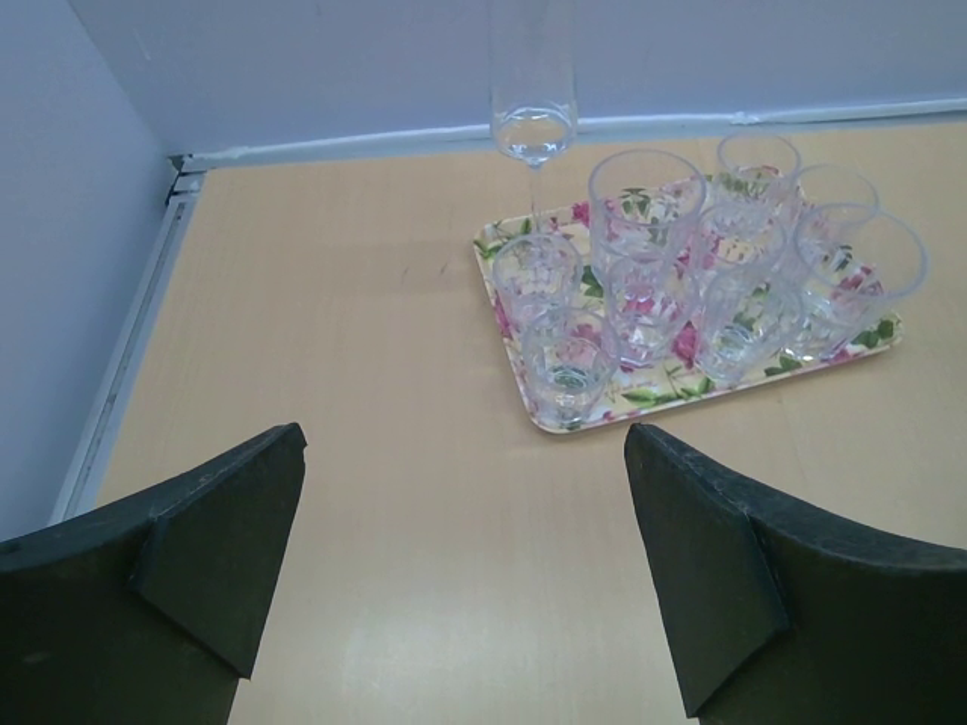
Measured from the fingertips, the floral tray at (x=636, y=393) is 313mm away.
